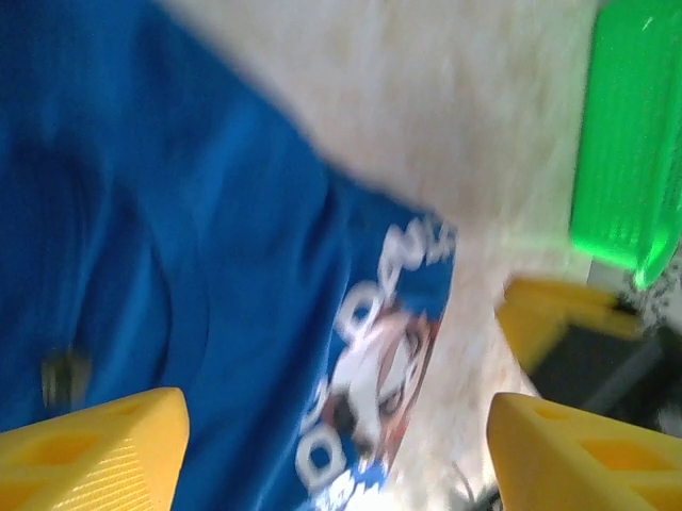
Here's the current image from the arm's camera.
Query: I want to know how far the blue cloth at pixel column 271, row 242 is from the camera. I need it in mm.
Result: approximately 192 mm
Query: Compared with the jaws, is the blue cloth on the left or the right?
Result: left
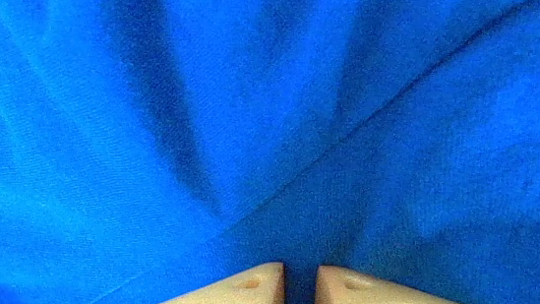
Query: I want to know how far the cloth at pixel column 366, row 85 is from the camera. I need it in mm.
Result: approximately 73 mm
Query: Compared with the jaws, is the cloth on the left or the right?
Result: right
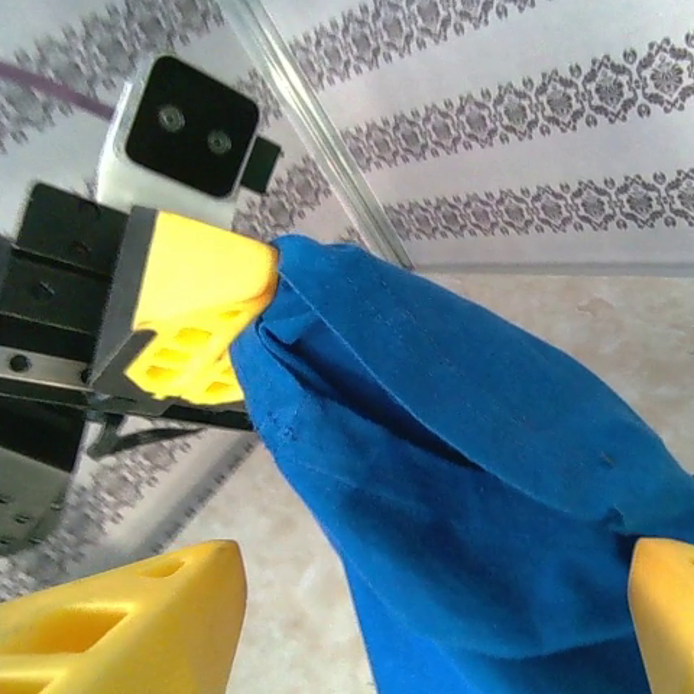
Query: I want to know how far the blue cloth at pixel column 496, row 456 is from the camera. I need it in mm.
Result: approximately 134 mm
Query: Compared with the jaws, is the blue cloth on the left or the right?
Result: right
